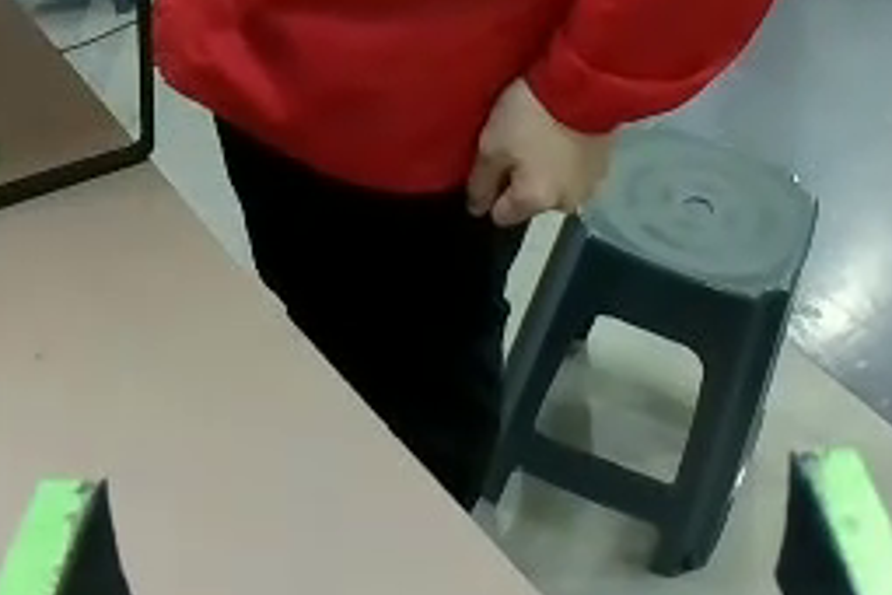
In this picture, how far from the camera is the dark stool near (690, 250) in m? Answer in JSON.
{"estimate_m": 1.27}

What size is the dark stool near (690, 250) along its longest edge in m? Answer in JSON.
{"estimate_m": 0.42}

For a 0.4 m opening, is the dark stool near (690, 250) narrow enough? Answer in JSON.
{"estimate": true}

